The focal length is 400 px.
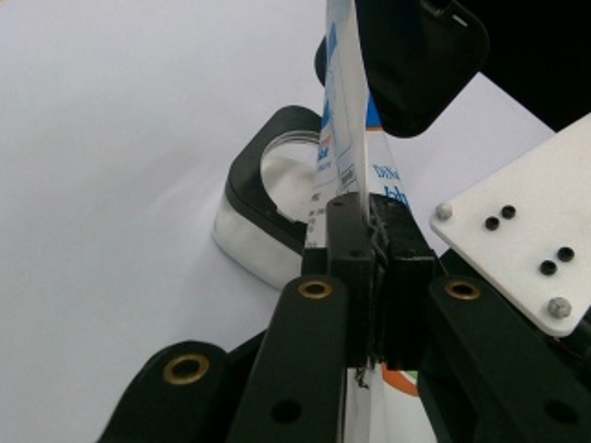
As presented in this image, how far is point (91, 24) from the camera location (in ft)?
1.010

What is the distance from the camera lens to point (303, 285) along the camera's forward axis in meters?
0.076

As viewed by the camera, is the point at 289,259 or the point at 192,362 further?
the point at 289,259

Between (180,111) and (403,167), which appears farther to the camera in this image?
(403,167)

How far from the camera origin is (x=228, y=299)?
256 mm

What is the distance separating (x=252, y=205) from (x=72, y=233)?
122 millimetres

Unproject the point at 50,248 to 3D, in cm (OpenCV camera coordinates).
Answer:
(-14.0, 1.5, 23.9)

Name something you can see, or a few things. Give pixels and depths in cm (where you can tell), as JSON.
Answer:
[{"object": "pouch", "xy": [344, 139]}, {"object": "white sheet", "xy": [71, 185], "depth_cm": 25.7}]

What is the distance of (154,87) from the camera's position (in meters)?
0.302

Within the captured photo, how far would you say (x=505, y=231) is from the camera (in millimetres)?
120

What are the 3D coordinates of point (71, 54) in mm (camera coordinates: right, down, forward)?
(-158, -118, 293)

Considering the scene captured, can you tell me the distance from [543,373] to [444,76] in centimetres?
17.6

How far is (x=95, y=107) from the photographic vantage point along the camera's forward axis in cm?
28.2

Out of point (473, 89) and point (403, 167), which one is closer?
point (403, 167)

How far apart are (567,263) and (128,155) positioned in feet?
0.845

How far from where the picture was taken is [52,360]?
0.218m

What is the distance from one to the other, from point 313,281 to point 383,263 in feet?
0.059

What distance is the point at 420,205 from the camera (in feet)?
1.085
